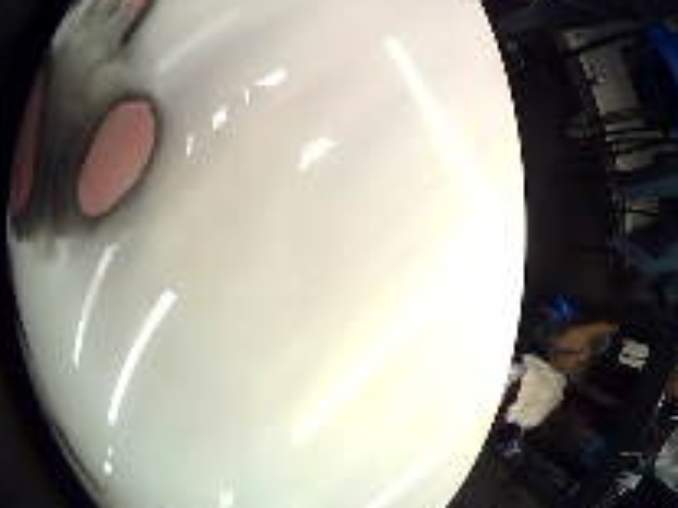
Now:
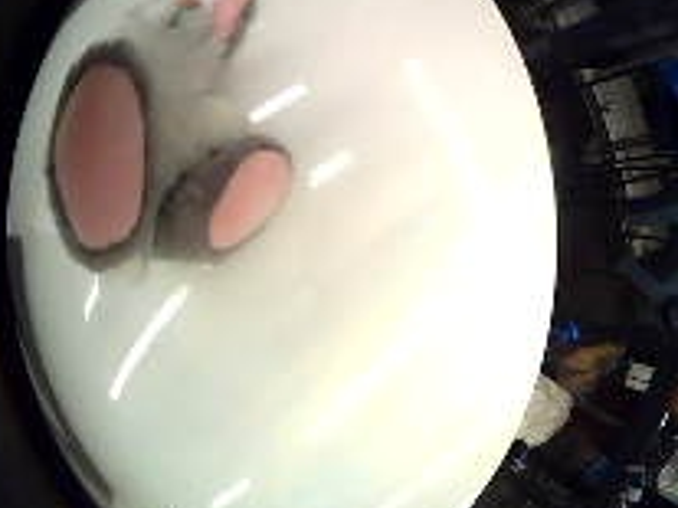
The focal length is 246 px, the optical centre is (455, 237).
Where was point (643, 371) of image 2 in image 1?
[638, 350]
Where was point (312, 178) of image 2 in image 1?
[187, 131]
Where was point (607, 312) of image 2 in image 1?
[599, 289]
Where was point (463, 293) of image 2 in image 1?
[386, 268]
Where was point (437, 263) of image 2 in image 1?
[343, 228]
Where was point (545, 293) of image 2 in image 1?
[511, 268]
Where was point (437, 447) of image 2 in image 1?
[380, 458]
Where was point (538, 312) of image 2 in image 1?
[503, 293]
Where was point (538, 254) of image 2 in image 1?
[499, 216]
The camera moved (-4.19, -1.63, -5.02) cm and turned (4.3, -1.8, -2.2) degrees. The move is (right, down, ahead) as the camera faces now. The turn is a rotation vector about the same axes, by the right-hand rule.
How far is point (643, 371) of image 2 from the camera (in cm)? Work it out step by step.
Match in image 1: (638, 350)
Lens distortion: too large to triangulate
Depth by eye ~ 177.3 cm
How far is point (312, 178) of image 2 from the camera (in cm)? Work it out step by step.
Match in image 1: (187, 131)
Lens distortion: too large to triangulate
Depth by eye ~ 12.9 cm
